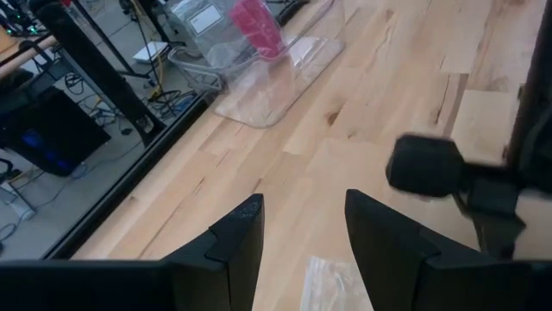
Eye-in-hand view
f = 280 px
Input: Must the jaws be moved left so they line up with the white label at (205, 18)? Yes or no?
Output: yes
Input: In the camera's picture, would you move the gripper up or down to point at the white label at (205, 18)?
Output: Camera frame says up.
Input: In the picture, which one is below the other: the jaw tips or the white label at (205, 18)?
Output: The jaw tips appear below the white label at (205, 18) in the picture.
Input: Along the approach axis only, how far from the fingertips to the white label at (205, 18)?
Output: Looks like 36.9 cm.
